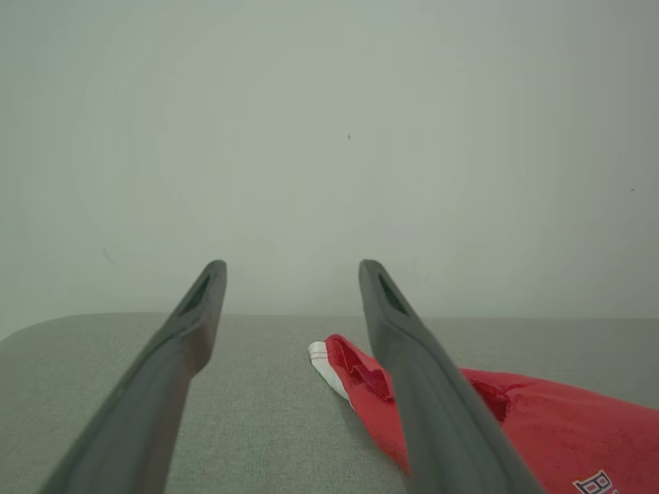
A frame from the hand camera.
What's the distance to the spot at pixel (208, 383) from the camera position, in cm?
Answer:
Somewhere near 29.6 cm.
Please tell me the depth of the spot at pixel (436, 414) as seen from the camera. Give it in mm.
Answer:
65 mm, roughly.
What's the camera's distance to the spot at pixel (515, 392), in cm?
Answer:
Close to 25.8 cm.
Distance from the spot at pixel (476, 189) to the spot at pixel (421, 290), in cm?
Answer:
Around 20.0 cm.
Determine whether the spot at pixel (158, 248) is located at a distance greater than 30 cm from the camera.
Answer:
Yes
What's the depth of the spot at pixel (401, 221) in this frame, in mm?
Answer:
592 mm from the camera.
